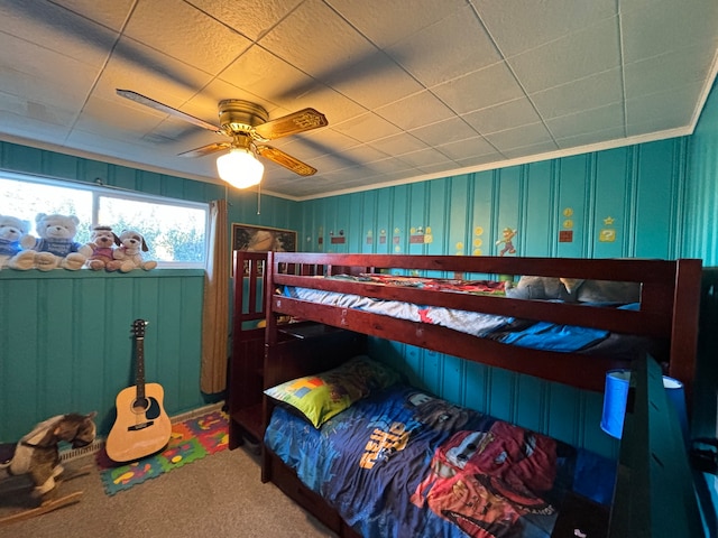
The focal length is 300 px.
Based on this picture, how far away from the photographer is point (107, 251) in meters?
2.56

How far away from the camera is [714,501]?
2.81 ft

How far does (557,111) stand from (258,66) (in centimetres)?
151

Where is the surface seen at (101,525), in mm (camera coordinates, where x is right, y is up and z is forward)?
(-1522, -1516, 1789)

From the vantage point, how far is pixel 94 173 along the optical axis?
2.54 m

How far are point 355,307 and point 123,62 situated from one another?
1550 millimetres

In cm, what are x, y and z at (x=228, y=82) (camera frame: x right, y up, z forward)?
(-62, 88, 143)

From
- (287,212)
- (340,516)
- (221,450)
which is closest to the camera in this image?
(340,516)

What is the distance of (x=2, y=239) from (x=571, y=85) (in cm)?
361

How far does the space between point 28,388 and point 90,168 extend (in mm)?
1761

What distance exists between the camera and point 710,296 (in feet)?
3.56

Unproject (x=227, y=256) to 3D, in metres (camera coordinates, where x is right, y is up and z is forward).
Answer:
(-1.40, 0.14, 3.21)

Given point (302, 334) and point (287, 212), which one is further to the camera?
point (287, 212)

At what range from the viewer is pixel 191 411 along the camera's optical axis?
300 centimetres

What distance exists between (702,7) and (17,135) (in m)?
3.71

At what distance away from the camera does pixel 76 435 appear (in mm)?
2133

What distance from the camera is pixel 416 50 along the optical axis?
47.1 inches

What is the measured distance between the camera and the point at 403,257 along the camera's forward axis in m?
1.52

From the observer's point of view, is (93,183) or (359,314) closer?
(359,314)

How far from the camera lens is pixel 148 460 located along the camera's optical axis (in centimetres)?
237

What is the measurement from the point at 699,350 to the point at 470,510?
1097 millimetres

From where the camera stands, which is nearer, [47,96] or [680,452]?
[680,452]

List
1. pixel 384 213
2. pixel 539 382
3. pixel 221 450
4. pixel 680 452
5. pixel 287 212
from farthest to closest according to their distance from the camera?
pixel 287 212 > pixel 384 213 > pixel 221 450 > pixel 539 382 > pixel 680 452
